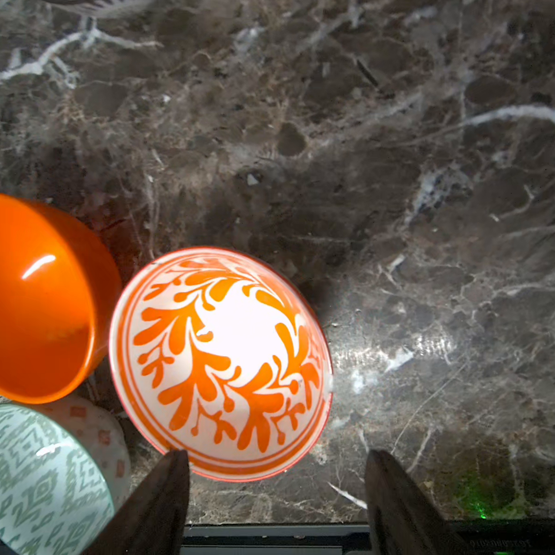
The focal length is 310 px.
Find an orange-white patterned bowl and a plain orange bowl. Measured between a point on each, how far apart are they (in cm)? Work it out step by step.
Orange-white patterned bowl: at (223, 366), depth ≈ 20.2 cm
Plain orange bowl: at (22, 272), depth ≈ 20.9 cm
Gap across the image ≈ 14.8 cm
Depth gap = 20.9 - 20.2 = 0.7 cm
Total distance = √(gap across the image² + depth gap²) = √(14.8² + 0.7²) = 14.8 cm
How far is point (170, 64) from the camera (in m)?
0.18
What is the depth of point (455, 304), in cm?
17.7
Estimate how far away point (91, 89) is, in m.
0.20
